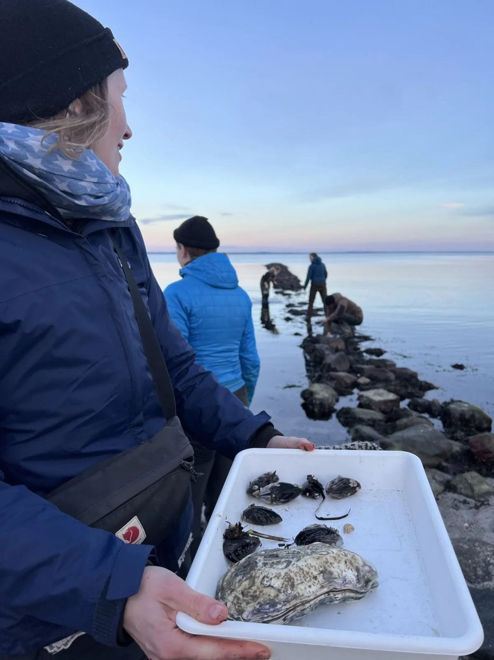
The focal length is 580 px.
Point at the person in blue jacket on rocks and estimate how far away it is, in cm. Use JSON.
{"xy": [211, 340], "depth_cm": 189.6}
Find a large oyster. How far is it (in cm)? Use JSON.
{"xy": [293, 583], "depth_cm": 76.6}
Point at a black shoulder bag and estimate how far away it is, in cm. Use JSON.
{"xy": [138, 470], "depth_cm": 83.8}
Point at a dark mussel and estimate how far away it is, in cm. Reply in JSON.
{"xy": [278, 492], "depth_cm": 93.1}
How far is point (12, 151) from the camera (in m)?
0.77
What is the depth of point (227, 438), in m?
1.04
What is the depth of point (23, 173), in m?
0.78
